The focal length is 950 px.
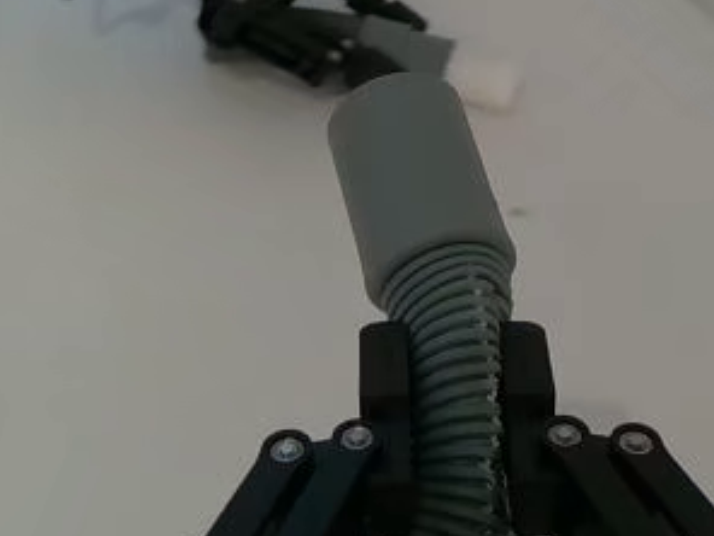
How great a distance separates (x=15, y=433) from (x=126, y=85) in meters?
0.146

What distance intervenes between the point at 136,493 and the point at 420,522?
0.135 meters

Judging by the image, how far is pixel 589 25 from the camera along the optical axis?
1.390 ft

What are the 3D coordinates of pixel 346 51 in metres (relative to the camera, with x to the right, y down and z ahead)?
(-0.004, -0.081, 0.352)

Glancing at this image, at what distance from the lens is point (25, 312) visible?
0.301 metres

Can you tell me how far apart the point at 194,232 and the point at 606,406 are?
0.148 meters

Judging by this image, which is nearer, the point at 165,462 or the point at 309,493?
the point at 309,493

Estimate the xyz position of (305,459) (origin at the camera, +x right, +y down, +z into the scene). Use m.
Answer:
(-0.008, 0.030, 0.150)

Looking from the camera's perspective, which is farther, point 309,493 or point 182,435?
point 182,435

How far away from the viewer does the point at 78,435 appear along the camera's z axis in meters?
0.277

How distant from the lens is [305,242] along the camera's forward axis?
0.330 metres

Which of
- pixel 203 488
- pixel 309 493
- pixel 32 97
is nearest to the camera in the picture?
pixel 309 493

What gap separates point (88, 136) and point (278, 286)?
3.70 inches

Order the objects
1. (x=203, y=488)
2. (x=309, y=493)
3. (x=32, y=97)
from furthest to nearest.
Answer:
(x=32, y=97), (x=203, y=488), (x=309, y=493)

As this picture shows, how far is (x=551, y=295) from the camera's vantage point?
330 mm

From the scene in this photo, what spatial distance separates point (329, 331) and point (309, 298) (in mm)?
15

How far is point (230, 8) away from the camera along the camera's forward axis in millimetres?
335

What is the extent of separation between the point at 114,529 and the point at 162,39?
201 mm

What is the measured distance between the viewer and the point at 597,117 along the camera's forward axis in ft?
1.273

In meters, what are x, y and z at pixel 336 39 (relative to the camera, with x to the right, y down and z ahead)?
(-0.007, -0.084, 0.350)

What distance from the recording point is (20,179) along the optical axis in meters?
0.333

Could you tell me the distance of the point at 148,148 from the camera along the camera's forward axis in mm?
346

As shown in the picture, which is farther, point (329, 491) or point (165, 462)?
point (165, 462)
